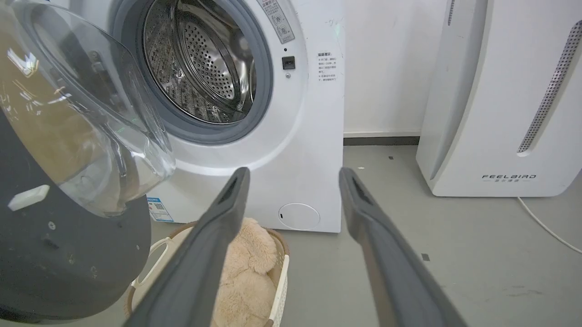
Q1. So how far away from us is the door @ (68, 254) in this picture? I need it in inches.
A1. 6.7 in.

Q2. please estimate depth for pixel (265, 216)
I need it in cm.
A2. 62.7 cm.

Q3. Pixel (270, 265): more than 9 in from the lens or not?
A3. Yes.

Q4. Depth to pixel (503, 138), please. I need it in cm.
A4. 54.6 cm.

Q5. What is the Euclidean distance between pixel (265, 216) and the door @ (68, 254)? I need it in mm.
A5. 476 mm.

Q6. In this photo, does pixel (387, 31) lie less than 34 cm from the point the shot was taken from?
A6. No.

